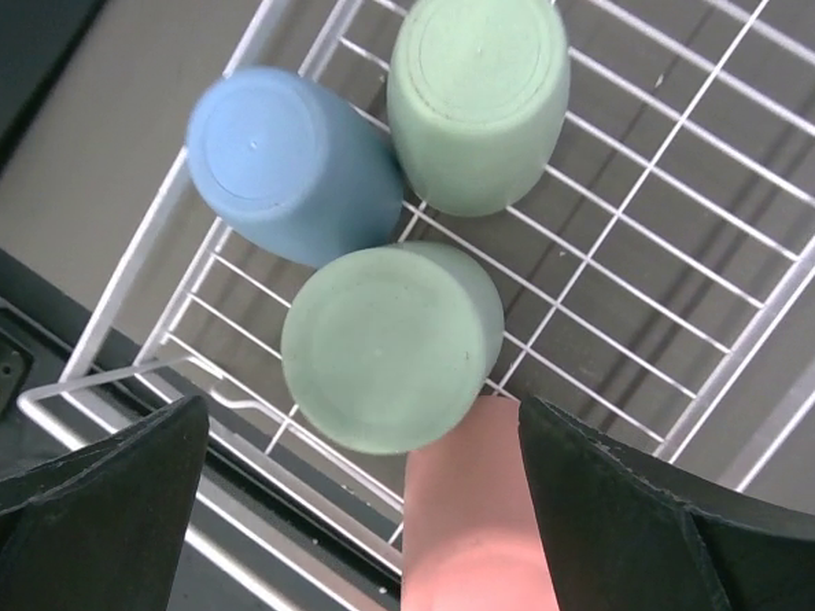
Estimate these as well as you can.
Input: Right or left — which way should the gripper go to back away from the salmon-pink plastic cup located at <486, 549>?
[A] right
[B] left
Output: B
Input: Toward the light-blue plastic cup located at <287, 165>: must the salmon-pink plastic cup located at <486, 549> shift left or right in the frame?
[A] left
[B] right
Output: A
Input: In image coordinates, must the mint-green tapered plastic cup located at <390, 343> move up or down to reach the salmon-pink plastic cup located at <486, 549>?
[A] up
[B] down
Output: B
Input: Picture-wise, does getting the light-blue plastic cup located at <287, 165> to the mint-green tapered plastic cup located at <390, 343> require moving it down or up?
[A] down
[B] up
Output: A
